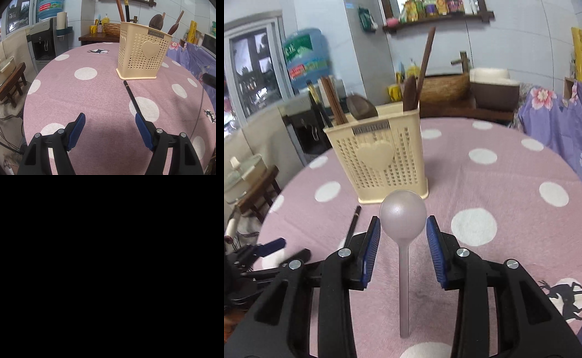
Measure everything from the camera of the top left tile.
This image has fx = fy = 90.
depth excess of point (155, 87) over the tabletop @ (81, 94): 1.5in
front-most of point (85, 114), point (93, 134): point (93, 134)
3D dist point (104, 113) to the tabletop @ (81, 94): 2.8in
